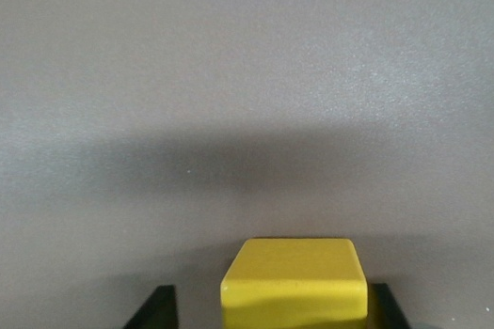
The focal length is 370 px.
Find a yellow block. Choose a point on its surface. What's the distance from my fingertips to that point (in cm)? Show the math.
Where the fingertips would meet: pixel (273, 297), depth ~ 16.4 cm
Yellow block: pixel (294, 292), depth ~ 13.1 cm
Forward = object depth - fingertip depth = 13.1 - 16.4 = -3.3 cm
Right of the fingertips ~ 0.9 cm
Down from the fingertips ~ -1.4 cm
Straight-line distance = sqrt(forward**2 + right**2 + down**2) = sqrt((-3.3)**2 + 0.9**2 + (-1.4)**2) = 3.7 cm
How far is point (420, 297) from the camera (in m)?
0.18
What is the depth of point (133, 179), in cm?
17.9
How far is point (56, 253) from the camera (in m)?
0.18
